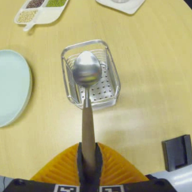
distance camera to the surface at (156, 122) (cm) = 26.4
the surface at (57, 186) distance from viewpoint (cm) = 7.1
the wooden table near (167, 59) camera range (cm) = 29.9
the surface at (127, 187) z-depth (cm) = 7.0
